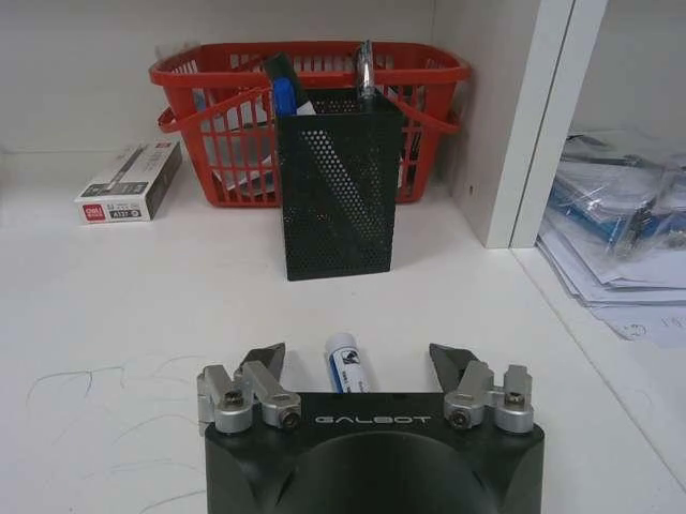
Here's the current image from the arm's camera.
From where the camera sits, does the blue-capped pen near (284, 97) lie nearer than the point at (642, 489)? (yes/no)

no

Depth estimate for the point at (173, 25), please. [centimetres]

Around 42.9 centimetres.

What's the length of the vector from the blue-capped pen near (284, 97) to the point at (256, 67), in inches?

The distance is about 10.3 inches.

